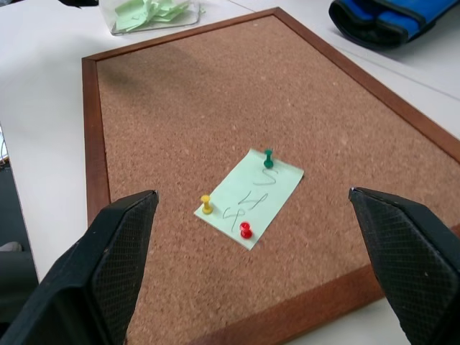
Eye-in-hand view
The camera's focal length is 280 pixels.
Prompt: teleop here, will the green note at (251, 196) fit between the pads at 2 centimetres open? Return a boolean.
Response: false

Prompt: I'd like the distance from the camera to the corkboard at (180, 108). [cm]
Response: about 28.4 centimetres

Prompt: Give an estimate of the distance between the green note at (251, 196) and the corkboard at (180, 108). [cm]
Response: about 12.9 centimetres

